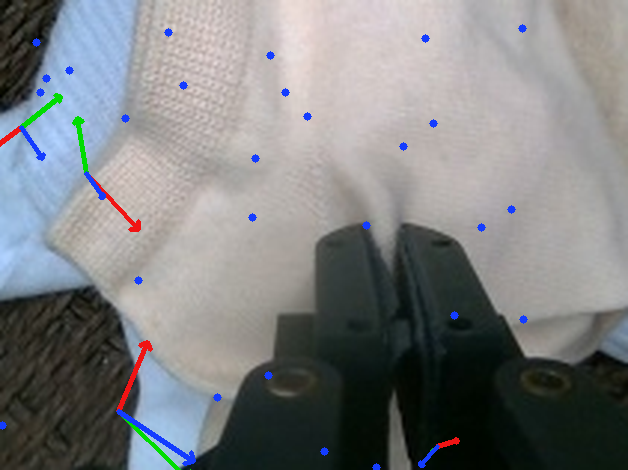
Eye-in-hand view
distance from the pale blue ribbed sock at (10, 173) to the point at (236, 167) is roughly 0.074 m
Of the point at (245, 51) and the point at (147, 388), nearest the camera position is the point at (245, 51).
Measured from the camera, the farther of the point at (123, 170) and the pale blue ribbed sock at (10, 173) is the pale blue ribbed sock at (10, 173).
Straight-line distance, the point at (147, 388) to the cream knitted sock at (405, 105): 0.091 m.
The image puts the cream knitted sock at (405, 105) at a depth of 0.101 m.
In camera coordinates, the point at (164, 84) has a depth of 0.111 m.
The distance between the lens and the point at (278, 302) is 0.102 m.
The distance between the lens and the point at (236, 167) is 0.098 m.
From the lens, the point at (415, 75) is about 0.103 m away.
